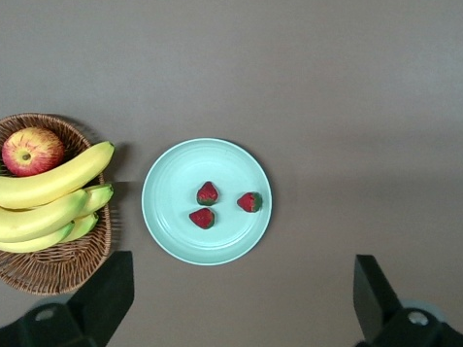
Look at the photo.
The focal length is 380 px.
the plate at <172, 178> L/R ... Left.
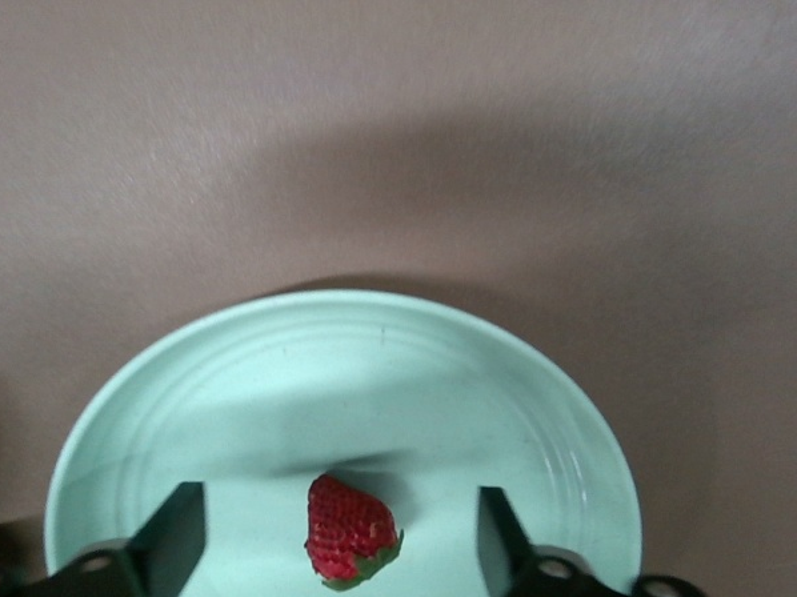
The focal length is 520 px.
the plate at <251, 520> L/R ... Left.
